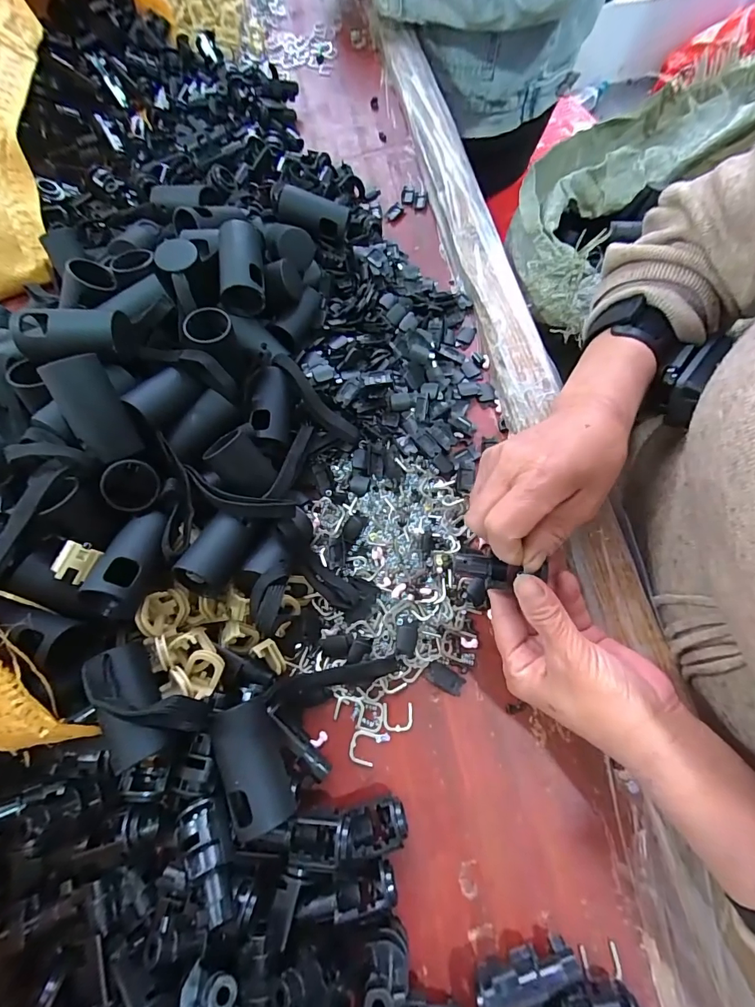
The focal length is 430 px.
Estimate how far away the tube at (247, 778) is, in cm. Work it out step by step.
Edges: (234, 706), (268, 832)
Actual span ≈ 7.1 cm
Apparent span = √((268 − 234)² + (832 − 706)²) = 131 px
Depth = focal length × actual span / apparent span = 430 × 7.1 / 131 = 23.3 cm
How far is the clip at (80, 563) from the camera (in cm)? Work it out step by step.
Edges: (81, 543), (60, 580)
Actual span ≈ 2.5 cm
Apparent span = √((81 − 60)² + (580 − 543)²) = 43 px
Depth = focal length × actual span / apparent span = 430 × 2.5 / 43 = 25.0 cm
